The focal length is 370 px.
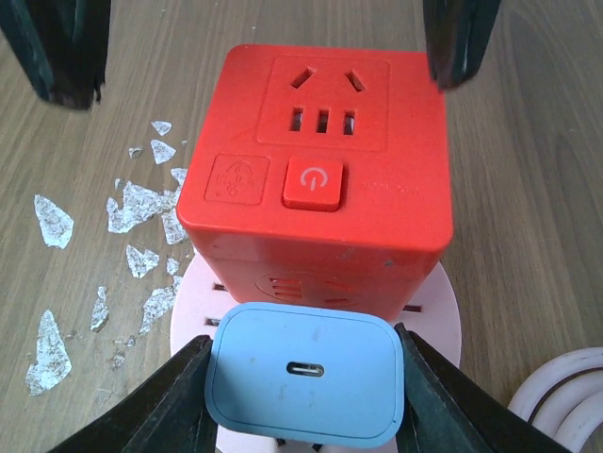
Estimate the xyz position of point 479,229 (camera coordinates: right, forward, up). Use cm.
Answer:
(8.2, 17.0, -0.1)

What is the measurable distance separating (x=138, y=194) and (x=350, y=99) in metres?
0.136

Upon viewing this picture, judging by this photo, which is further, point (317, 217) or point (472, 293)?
point (472, 293)

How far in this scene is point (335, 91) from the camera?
0.092 metres

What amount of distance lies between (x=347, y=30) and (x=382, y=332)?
21.1 cm

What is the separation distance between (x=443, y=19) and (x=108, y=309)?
16.3 cm

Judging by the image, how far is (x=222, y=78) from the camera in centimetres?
9.6

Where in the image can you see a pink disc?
[442, 322]

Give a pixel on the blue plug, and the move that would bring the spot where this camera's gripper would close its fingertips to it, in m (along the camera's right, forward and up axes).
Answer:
(303,377), offset (0.000, -0.018, 0.001)

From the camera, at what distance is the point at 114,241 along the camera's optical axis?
0.175m

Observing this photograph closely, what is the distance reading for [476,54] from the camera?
0.073 metres

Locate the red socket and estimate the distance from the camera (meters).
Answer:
(315, 160), 0.080 meters

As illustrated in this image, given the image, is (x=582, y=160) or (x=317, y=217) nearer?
(x=317, y=217)

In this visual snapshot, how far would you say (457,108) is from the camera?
20.1 centimetres

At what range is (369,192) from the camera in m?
0.078

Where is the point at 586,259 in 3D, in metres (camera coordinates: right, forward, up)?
(0.126, 0.162, -0.014)

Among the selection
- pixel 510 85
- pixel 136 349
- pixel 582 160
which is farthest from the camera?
pixel 510 85

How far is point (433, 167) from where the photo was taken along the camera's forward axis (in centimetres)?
8.0

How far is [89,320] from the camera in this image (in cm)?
15.9

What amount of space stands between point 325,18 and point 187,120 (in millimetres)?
114
